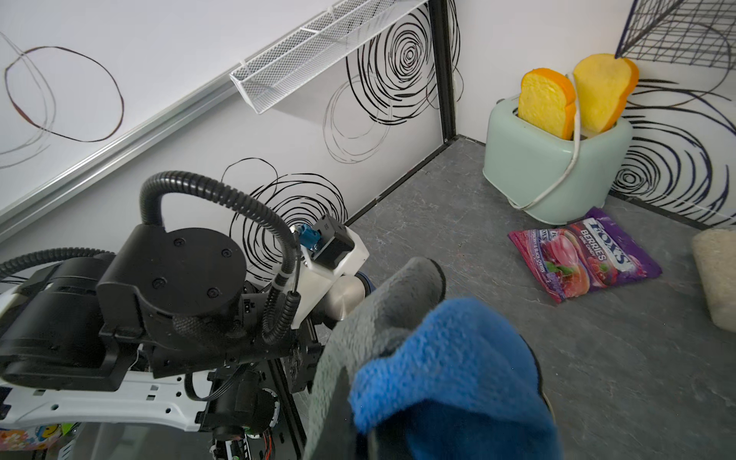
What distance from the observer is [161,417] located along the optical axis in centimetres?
30.9

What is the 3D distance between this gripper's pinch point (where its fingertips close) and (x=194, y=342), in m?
0.13

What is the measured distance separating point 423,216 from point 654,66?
0.43m

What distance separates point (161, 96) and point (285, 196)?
0.939 ft

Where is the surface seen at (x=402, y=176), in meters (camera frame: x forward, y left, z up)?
(0.811, -0.133, 0.152)

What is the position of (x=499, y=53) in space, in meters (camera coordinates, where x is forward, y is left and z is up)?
(0.560, -0.304, 0.356)

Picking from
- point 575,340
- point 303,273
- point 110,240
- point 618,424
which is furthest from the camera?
point 110,240

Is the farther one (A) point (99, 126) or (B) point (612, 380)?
(A) point (99, 126)

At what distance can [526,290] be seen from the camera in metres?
0.45

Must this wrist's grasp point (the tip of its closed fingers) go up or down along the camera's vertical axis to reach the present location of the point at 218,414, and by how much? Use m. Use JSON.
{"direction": "down", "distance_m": 0.180}

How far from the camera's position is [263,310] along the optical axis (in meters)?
0.22

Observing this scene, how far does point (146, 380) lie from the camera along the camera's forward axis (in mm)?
310

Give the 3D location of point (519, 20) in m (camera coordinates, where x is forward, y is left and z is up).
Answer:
(0.492, -0.307, 0.372)

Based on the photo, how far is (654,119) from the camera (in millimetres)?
422

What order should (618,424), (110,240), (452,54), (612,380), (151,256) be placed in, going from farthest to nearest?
1. (452,54)
2. (110,240)
3. (612,380)
4. (618,424)
5. (151,256)

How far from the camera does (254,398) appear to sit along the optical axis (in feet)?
1.26

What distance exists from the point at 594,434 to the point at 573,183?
0.33 meters

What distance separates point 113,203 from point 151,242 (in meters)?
0.44

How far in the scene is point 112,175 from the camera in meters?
0.44

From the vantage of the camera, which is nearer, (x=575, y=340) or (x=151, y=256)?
(x=151, y=256)

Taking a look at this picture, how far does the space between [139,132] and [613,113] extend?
0.74 metres

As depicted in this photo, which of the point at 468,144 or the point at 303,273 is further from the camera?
the point at 468,144

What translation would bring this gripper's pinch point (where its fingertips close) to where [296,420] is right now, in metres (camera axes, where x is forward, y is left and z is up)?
(0.354, 0.113, -0.262)

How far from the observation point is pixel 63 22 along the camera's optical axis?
0.34 metres

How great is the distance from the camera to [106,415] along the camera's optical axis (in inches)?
11.33

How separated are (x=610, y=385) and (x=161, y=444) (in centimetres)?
76.5

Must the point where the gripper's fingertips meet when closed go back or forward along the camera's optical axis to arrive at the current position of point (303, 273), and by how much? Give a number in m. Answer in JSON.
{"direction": "forward", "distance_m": 0.114}
